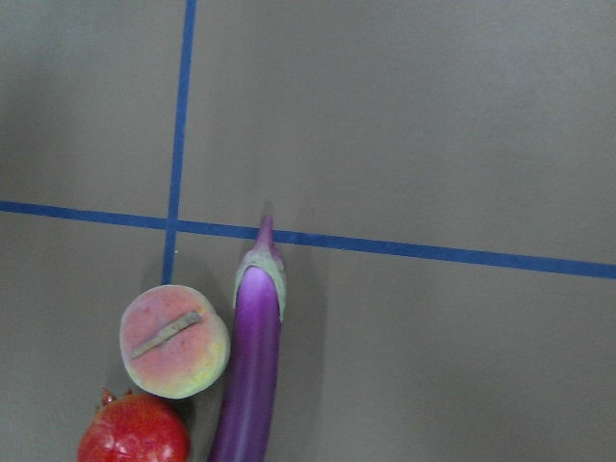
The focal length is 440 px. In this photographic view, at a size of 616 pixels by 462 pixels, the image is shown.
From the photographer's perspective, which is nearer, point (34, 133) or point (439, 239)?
point (439, 239)

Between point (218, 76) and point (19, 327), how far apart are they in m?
0.30

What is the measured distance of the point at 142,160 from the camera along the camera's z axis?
15.46 inches

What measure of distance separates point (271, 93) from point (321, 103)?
44 millimetres

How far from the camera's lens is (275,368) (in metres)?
0.33

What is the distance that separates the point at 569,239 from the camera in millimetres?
312

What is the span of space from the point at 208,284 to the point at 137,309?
6.8 cm

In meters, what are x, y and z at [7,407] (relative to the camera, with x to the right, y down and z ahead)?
(-0.281, 0.167, 0.413)

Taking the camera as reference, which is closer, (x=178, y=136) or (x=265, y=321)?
(x=265, y=321)

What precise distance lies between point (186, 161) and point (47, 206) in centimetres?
14.5

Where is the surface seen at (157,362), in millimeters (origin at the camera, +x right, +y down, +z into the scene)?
(-103, 91, 304)

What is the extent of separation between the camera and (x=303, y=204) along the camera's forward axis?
1.173 ft

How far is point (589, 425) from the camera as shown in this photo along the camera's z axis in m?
0.30

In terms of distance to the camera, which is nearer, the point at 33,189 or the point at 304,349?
the point at 304,349

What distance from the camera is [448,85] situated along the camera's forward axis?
1.103 ft

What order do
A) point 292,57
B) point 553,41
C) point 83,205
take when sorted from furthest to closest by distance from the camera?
point 83,205 → point 292,57 → point 553,41

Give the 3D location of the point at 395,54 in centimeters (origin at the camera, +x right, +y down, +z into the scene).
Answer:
(6.8, -13.7, 34.7)

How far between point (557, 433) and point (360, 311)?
15.9cm

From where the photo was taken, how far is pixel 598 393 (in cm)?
30.3

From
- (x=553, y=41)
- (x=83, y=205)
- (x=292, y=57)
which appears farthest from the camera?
(x=83, y=205)

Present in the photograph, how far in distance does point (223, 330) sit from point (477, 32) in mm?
294

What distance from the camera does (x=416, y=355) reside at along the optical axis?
0.33 metres

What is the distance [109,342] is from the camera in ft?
1.28
